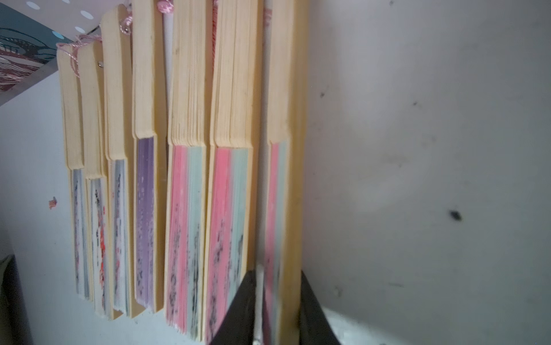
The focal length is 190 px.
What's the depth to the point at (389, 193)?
3.1 inches.
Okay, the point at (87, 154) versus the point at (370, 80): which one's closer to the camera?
The point at (370, 80).
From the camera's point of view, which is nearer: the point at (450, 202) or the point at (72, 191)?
The point at (450, 202).
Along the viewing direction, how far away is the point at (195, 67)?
4.3 inches.
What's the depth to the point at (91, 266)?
6.4 inches.
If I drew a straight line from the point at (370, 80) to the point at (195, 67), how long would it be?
3.6 inches.
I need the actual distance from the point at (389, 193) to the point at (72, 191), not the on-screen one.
9.8 inches.
